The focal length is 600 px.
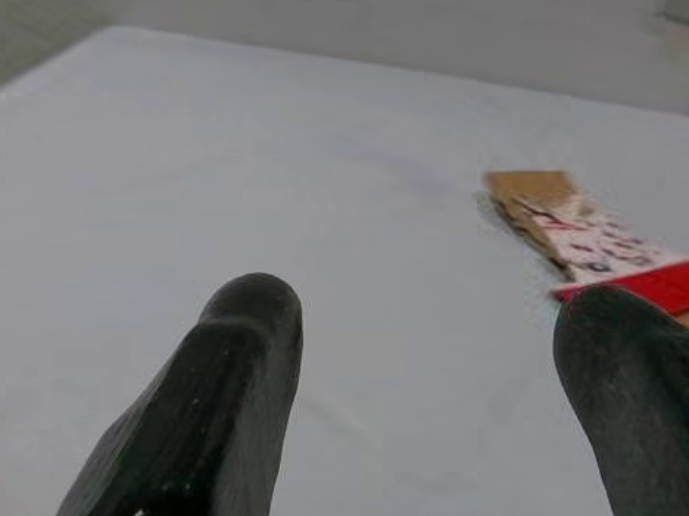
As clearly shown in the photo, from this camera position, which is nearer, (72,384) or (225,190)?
(72,384)

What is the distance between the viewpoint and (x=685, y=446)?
6.3 cm

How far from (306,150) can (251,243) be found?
0.159 metres

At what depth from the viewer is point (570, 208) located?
15.33 inches

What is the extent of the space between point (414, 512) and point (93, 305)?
148mm

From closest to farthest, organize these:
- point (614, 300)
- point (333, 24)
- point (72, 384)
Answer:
1. point (614, 300)
2. point (72, 384)
3. point (333, 24)

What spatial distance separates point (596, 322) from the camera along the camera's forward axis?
89mm

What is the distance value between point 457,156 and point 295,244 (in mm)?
227

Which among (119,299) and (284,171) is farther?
(284,171)

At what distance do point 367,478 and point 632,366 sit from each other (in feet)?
0.407

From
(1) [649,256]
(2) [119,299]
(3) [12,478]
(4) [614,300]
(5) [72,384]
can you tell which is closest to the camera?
(4) [614,300]

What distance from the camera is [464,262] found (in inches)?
12.64

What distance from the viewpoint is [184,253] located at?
11.40 inches

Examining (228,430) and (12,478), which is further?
(12,478)

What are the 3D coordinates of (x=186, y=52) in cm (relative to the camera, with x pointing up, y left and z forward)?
(27.6, 21.0, 82.2)

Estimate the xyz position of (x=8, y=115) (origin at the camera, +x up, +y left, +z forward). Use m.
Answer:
(0.098, 0.229, 0.429)

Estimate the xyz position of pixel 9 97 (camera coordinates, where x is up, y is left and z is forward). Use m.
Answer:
(0.120, 0.249, 0.468)

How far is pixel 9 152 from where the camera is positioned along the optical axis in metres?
0.367

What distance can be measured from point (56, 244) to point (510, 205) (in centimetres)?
25.4

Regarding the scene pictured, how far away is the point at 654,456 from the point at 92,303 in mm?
221

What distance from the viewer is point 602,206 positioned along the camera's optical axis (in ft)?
1.431

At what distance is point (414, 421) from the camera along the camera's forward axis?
0.208 meters

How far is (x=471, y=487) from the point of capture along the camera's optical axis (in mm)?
186
